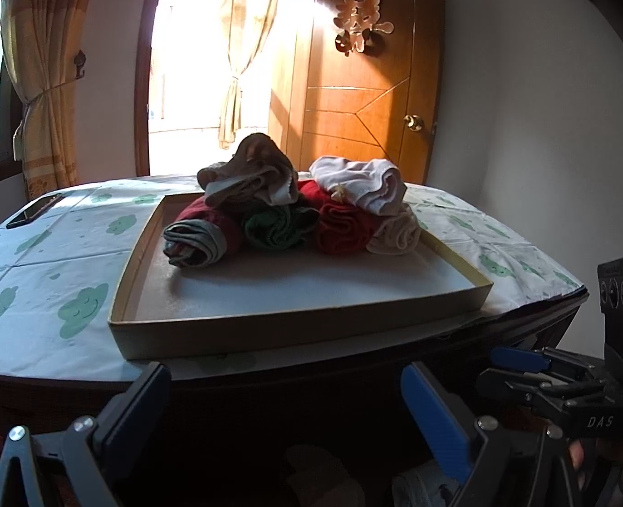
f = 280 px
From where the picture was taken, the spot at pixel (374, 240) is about 0.31 m away.
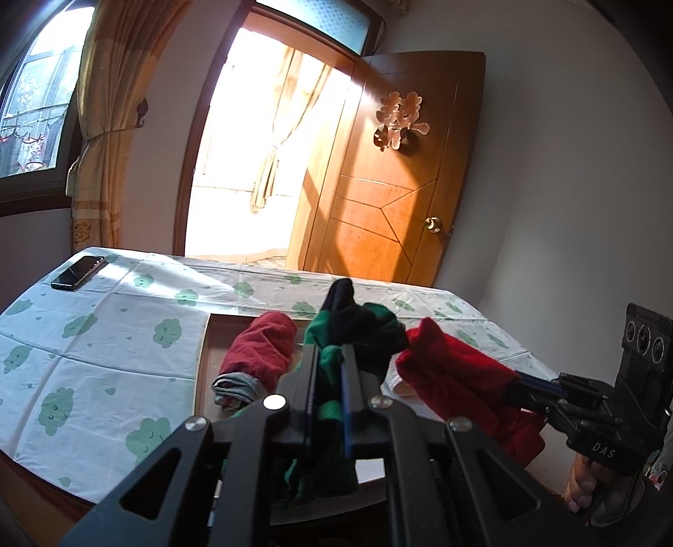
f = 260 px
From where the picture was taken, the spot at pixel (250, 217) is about 2.84 m away.
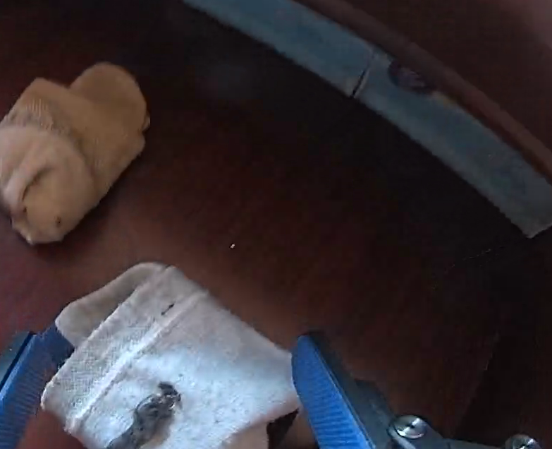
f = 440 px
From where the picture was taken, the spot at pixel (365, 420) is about 0.08 m away.
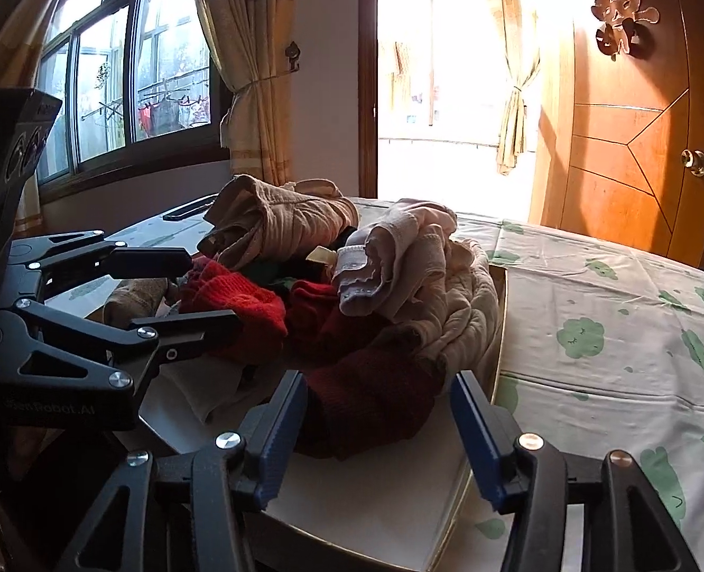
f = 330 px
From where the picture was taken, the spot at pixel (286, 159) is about 1.22 m away.
